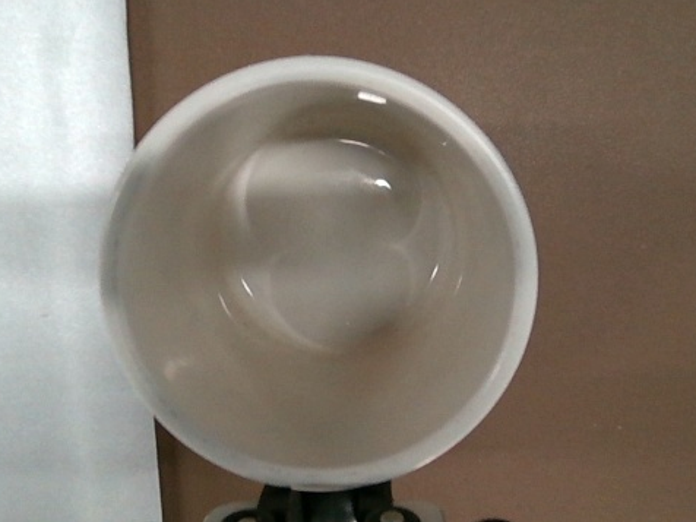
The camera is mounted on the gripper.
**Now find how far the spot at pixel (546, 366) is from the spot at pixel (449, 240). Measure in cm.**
6.8 cm

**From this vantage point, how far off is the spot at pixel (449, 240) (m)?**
0.190 m

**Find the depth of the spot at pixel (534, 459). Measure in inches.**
8.7 in

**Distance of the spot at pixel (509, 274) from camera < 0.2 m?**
Yes

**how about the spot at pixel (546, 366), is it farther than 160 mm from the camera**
Yes

